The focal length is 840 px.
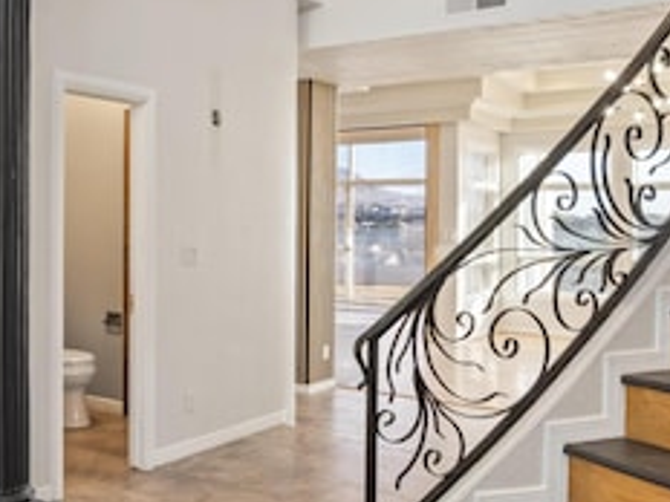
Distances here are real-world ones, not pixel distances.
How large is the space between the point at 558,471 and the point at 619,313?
577mm

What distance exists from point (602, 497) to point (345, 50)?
14.3 feet

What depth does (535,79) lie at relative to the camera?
11045mm

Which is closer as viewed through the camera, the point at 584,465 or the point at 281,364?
the point at 584,465

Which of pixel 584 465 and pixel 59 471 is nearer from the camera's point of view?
pixel 584 465

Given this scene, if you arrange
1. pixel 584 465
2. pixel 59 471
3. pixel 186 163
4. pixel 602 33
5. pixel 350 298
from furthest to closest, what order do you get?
pixel 350 298
pixel 602 33
pixel 186 163
pixel 59 471
pixel 584 465

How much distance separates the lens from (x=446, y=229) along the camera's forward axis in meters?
9.80

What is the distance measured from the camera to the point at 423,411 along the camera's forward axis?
9.79ft

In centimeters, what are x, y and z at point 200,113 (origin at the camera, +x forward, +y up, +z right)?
(512, 85, -85)

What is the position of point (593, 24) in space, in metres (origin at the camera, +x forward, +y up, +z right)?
(5.73, 1.45, 1.58)

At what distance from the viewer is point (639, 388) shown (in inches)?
111

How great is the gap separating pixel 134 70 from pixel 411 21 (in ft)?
7.23

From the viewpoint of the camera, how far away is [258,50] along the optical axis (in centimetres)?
565

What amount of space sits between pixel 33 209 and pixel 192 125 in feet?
4.50

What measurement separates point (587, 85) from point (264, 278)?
6.48m

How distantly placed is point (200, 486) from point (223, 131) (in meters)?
2.19

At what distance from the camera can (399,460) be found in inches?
211

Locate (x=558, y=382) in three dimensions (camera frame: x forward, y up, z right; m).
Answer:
(2.85, -0.41, 0.67)

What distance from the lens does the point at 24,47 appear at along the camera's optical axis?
11.7 ft

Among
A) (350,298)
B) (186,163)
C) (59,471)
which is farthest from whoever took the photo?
(350,298)

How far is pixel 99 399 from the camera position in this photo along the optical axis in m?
6.45

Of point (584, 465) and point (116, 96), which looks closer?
point (584, 465)

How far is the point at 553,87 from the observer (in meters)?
11.2
